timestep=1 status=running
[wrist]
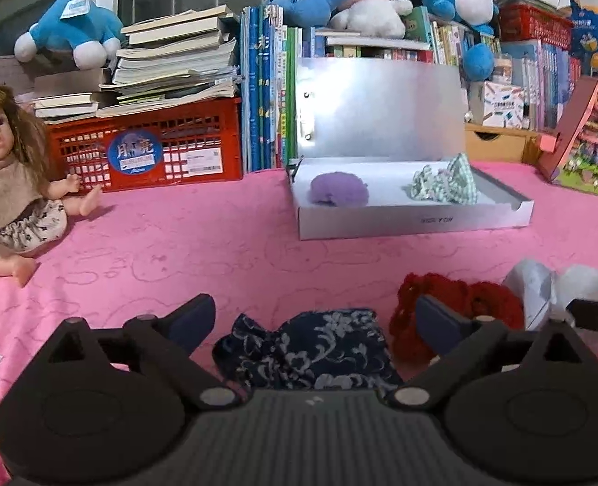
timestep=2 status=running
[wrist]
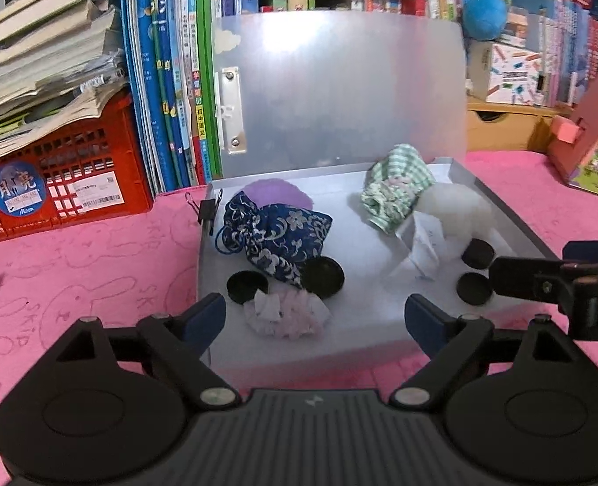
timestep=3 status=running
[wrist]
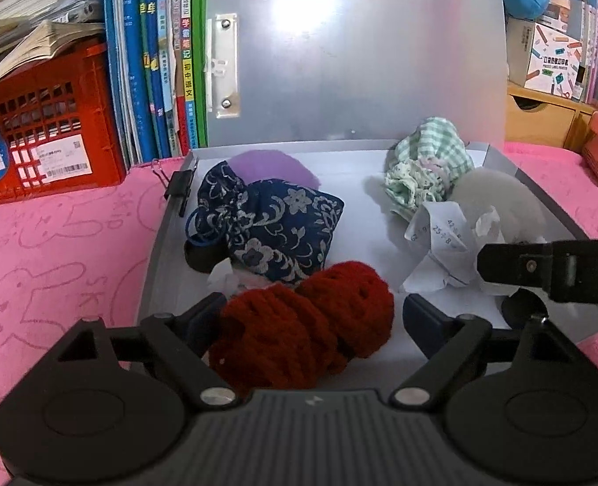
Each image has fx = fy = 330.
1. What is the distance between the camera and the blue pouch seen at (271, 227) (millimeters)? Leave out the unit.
192
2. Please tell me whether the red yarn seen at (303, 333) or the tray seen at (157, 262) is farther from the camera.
tray
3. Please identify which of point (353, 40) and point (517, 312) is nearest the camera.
point (517, 312)
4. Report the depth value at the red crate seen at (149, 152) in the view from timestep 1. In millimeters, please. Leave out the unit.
514
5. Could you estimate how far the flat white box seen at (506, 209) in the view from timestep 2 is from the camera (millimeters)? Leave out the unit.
296
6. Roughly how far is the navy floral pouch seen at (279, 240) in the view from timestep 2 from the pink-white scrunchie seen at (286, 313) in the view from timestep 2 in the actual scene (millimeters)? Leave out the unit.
66
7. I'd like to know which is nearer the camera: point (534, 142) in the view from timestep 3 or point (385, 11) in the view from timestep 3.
point (385, 11) in the view from timestep 3
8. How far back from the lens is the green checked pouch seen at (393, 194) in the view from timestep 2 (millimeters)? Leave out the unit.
306
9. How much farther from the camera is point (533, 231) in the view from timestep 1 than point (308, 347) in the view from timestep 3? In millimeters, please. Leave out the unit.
223
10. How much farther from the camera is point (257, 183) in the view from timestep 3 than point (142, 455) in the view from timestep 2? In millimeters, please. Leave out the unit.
169
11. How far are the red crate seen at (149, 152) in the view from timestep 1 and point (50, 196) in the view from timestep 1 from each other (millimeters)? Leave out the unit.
204
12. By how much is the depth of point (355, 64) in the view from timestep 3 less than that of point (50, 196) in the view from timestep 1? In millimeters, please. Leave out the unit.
80
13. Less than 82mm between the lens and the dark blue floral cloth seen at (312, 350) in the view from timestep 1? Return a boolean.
false
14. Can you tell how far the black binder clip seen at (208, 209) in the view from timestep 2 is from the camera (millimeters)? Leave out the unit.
300
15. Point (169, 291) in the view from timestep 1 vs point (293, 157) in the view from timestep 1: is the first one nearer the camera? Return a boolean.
true
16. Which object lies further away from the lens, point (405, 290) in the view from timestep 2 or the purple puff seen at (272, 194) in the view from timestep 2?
purple puff seen at (272, 194) in the view from timestep 2
